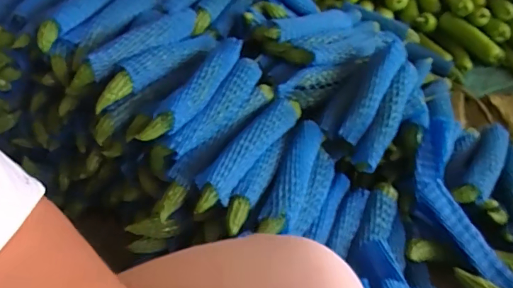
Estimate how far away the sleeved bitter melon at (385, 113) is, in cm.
77.1
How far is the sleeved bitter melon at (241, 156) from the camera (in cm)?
68.7
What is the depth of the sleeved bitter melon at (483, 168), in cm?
84.4
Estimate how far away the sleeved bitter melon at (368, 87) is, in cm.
77.4
